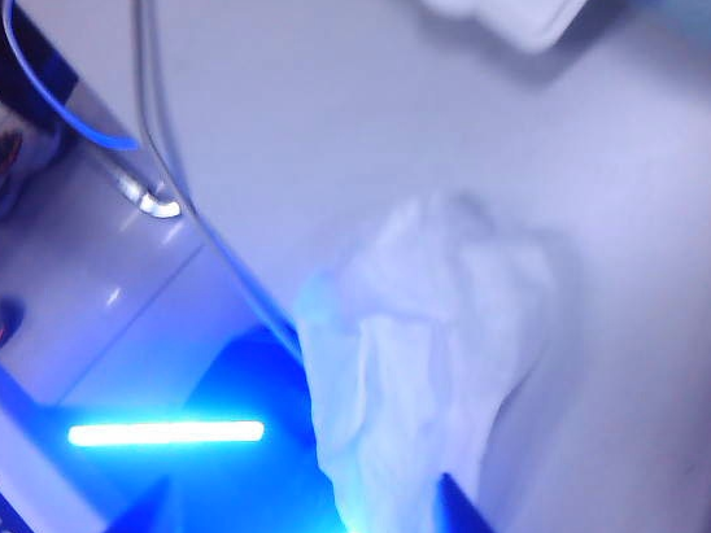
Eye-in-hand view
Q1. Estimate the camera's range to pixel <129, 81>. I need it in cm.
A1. 28.3cm

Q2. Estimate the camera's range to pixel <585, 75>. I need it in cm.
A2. 21.6cm

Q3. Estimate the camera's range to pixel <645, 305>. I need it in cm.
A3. 19.7cm

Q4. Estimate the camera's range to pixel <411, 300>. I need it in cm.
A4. 19.6cm

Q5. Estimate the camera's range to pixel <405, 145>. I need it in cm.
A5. 23.3cm

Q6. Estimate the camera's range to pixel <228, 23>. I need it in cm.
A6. 27.1cm

